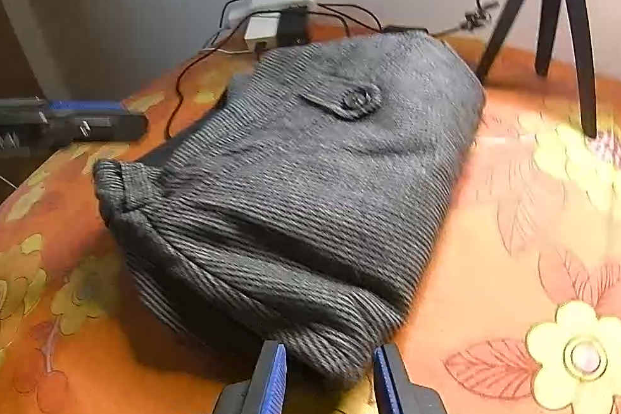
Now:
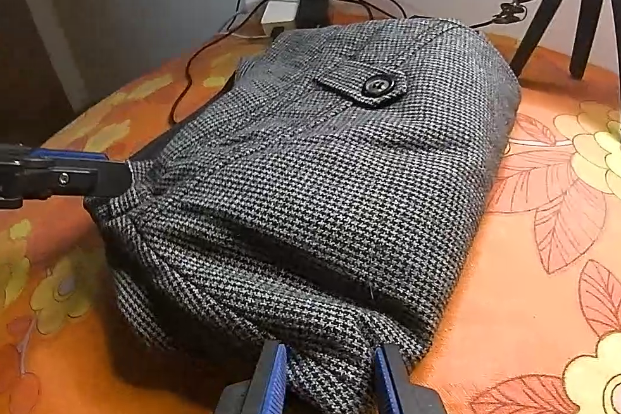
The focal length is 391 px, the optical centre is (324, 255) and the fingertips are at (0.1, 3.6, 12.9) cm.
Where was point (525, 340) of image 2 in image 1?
[490, 309]
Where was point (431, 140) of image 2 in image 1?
[402, 145]
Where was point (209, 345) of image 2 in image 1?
[222, 326]
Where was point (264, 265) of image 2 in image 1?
[266, 253]
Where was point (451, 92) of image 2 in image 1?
[419, 103]
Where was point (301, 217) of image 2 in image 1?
[296, 213]
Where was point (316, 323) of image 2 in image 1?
[312, 301]
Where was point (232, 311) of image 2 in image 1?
[242, 293]
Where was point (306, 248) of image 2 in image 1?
[302, 238]
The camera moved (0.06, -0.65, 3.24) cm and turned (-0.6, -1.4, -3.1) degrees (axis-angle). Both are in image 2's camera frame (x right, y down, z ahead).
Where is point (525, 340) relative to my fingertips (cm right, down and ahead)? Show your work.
In image 1: (490, 309)
Lens distortion: too large to triangulate
Estimated depth ~ 15.1 cm
Right of the camera ~ 8.7 cm
Down from the camera ~ 3.7 cm
Offset = (right, down, depth) - fingertips = (8.7, 3.7, 15.1) - (0.1, 3.6, 12.9) = (8.6, 0.1, 2.2) cm
Between the fingers? no
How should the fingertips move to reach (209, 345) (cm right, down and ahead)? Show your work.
In image 1: (222, 326)
Lens distortion: small
Corrected for the turn = (222, 326) rotated by (0.6, 1.4, 3.1) degrees = (229, 316)
Shift in y = 316 - 345 = -29 px
Pixels from centre = 316 - 255 = 61 px
Depth = (focal length * move down - pixels from centre * move ahead) / shift = (391 * (-0.65) - 61 * 3.24) / (-29) = (-254.15 - 197.64) / (-29) = -451.79 / (-29) = 15.6 cm
Right of the camera ~ -4.8 cm
Down from the camera ~ 3.8 cm
Offset = (right, down, depth) - fingertips = (-4.8, 3.8, 15.6) - (0.1, 3.6, 12.9) = (-4.9, 0.2, 2.7) cm
Between the fingers? no
